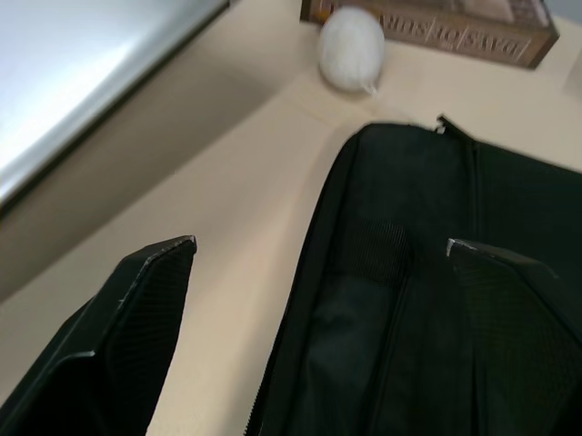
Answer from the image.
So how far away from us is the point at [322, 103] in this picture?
Around 0.321 m.
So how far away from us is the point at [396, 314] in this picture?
Around 0.199 m.
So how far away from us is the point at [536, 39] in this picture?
Around 0.391 m.
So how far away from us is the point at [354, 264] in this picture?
Around 0.217 m.
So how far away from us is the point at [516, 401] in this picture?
Around 0.072 m.
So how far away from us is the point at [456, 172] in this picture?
Around 0.260 m.
